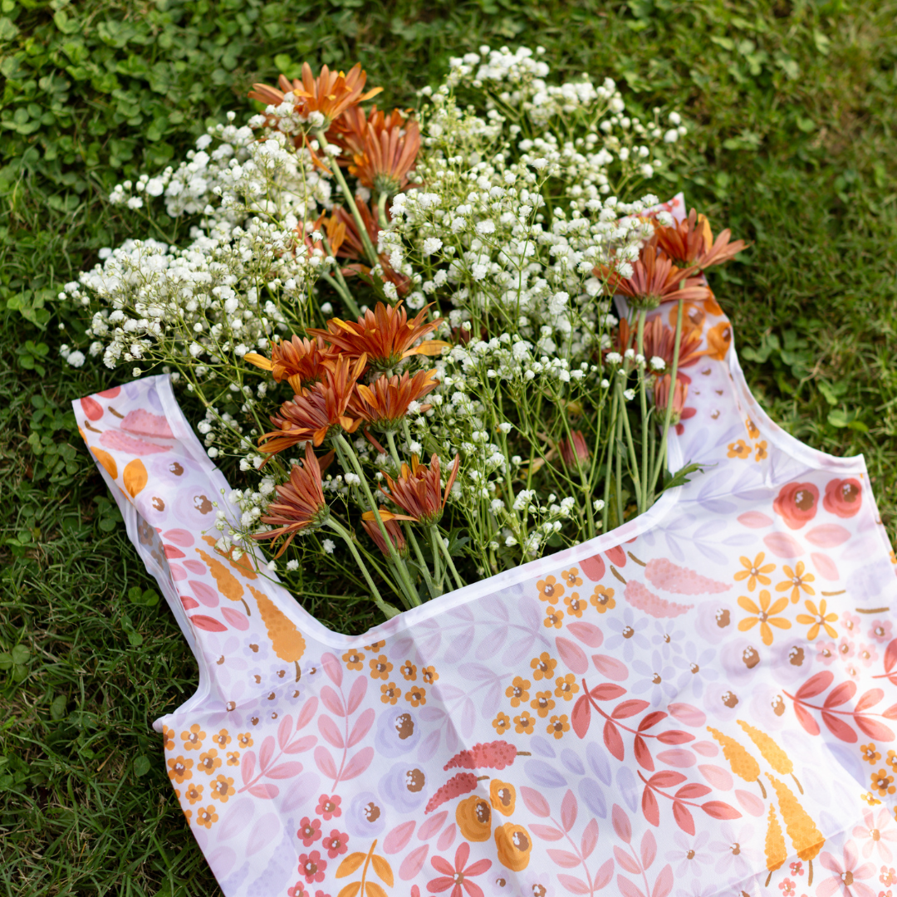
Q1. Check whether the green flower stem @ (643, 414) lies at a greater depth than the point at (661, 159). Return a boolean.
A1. False

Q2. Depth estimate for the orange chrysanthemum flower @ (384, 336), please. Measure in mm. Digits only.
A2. 537

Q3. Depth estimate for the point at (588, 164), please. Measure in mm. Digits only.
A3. 668

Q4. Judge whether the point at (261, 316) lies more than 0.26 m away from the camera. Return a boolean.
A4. True

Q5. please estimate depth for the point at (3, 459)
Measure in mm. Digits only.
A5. 671

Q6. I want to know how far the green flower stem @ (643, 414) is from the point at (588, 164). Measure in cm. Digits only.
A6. 16.2

